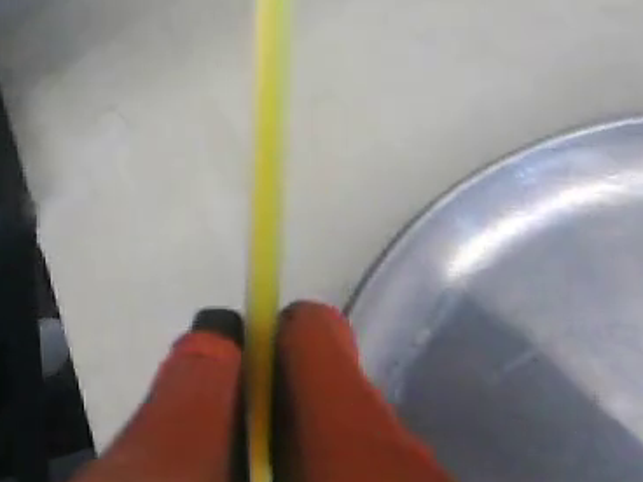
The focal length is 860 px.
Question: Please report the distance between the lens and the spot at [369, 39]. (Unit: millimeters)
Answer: I'd estimate 356 mm.

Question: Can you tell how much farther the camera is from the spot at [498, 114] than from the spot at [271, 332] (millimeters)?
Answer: Close to 224 mm.

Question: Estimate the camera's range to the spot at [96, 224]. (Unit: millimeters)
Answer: Depth: 366 mm.

